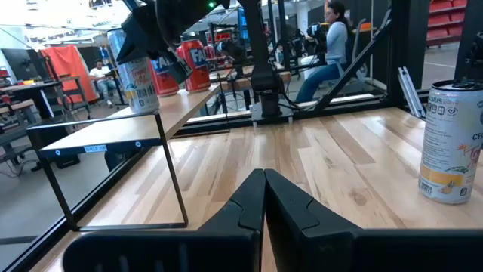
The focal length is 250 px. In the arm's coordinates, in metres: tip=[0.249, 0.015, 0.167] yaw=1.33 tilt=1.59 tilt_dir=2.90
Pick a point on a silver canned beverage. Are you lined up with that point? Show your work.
Silver canned beverage: pixel (453, 131)
Spot straight below the gripper: below the image
Offset right in the image ≈ 0.230 m
Offset up in the image ≈ 0.178 m
Image right, in the arm's axes = (cos(yaw), sin(yaw)) = (cos(1.33), sin(1.33)) = (0.238, 0.971)
Image up, in the arm's axes = (-sin(yaw), cos(yaw)) = (-0.971, 0.238)
Move = offset right * image right + offset up * image up = 0.230 * (0.238, 0.971) + 0.178 * (-0.971, 0.238) = (-0.118, 0.266) m
Goal = tip + move = (0.249, 0.015) + (-0.118, 0.266) = (0.131, 0.281) m
Length of the move = sqrt((-0.118)^2 + 0.266^2) = 0.291 m
Lined up (within 0.02 m)? 0.291 >= 0.02, so no
